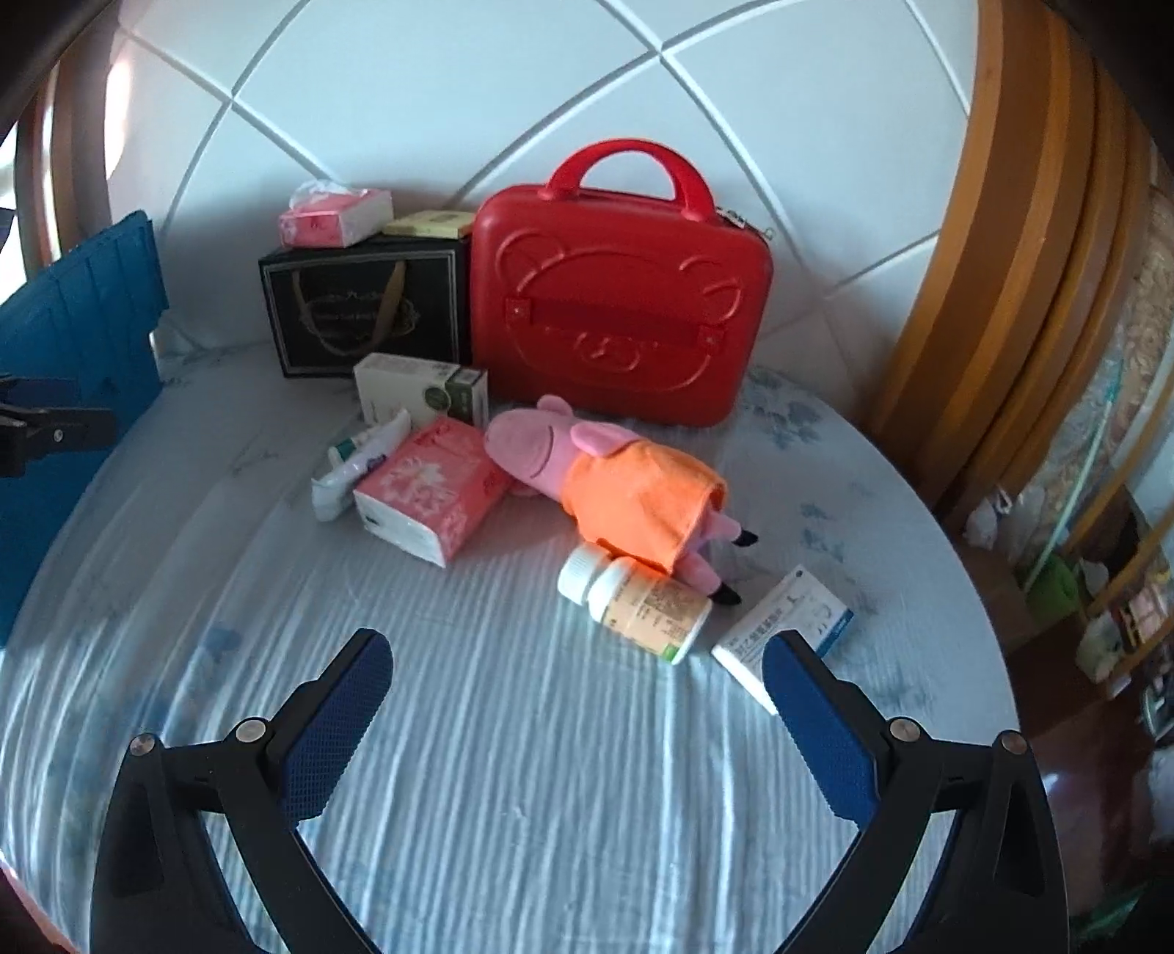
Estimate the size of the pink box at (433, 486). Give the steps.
Physical span ≈ 12.1 cm
Opposite edges: (389, 542), (478, 430)
Apparent span = √((478 - 389)² + (542 - 430)²) = 143 px
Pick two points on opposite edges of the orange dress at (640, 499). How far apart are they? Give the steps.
Physical span ≈ 8.2 cm
Opposite edges: (620, 552), (662, 445)
Apparent span = √((662 - 620)² + (552 - 445)²) = 115 px
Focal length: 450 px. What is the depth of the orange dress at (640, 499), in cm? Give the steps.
Distance = focal length × physical span / apparent span = 450 × 8.2 / 115 = 32.1 cm
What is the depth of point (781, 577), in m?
0.370
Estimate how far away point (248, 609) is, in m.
0.290
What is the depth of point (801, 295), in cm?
56.2
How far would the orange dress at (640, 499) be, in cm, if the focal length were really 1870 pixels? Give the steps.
Distance = focal length × physical span / apparent span = 1870 × 8.2 / 115 = 133.3 cm
